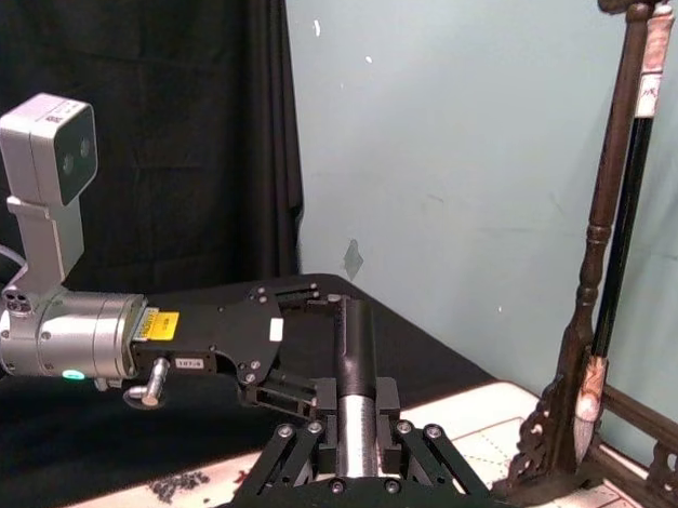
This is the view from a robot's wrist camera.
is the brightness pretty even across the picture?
no, the white surface at the bottom is very bright while the black cloth on the left is really dark.
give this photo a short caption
two robot grippers meeting at a dark cylinder
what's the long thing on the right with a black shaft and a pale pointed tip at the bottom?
it's a large brush, like the kind used for calligraphy.
What is the true 3D distance from the point at 356,359 to the point at 386,351?
0.403 meters.
Estimate depth: the point at 141,170.
0.833 meters.
